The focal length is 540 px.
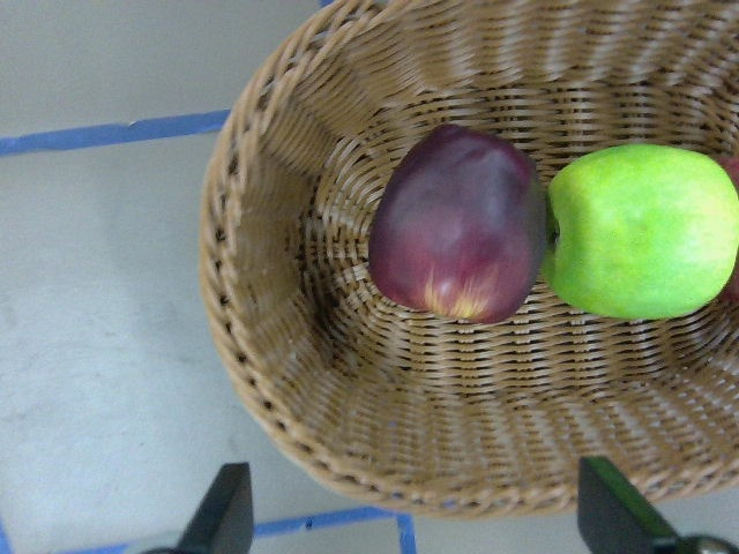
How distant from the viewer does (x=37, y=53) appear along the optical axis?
254mm

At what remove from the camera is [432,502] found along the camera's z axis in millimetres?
241

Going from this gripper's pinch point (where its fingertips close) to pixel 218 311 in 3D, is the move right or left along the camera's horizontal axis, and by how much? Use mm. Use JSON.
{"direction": "left", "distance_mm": 75}

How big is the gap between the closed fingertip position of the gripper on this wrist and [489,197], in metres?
0.108

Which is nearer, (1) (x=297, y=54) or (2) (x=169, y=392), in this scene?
(1) (x=297, y=54)

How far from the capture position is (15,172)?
0.265m

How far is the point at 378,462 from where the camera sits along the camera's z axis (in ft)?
0.807

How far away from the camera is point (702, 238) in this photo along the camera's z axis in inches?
8.38

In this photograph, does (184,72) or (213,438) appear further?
(213,438)

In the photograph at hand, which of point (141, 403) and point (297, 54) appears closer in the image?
point (297, 54)

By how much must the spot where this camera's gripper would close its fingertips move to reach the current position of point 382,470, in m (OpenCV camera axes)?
(-0.007, 0.030, 0.083)

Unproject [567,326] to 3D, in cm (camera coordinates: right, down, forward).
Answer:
(10.8, 2.7, 29.8)

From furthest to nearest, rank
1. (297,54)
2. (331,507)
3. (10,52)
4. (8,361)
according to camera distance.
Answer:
1. (331,507)
2. (8,361)
3. (10,52)
4. (297,54)

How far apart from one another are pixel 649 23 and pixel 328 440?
0.238 metres

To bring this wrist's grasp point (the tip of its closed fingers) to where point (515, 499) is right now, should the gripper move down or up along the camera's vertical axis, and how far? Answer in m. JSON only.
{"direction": "down", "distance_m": 0.044}

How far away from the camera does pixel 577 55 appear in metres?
0.258

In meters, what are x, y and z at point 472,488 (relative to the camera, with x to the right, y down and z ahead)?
(0.046, 0.097, 0.247)

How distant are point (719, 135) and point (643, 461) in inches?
6.99

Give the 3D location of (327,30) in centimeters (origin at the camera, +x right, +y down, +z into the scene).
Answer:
(-1.7, -9.5, 20.8)

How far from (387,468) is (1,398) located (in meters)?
0.213

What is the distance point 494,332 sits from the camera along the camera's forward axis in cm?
29.2

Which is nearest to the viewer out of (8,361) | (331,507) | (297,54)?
(297,54)

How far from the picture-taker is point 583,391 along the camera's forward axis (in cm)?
30.4

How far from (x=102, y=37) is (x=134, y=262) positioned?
0.361 feet

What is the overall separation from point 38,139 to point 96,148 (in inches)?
1.08

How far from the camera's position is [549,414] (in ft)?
0.951

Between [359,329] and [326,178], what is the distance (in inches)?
3.25
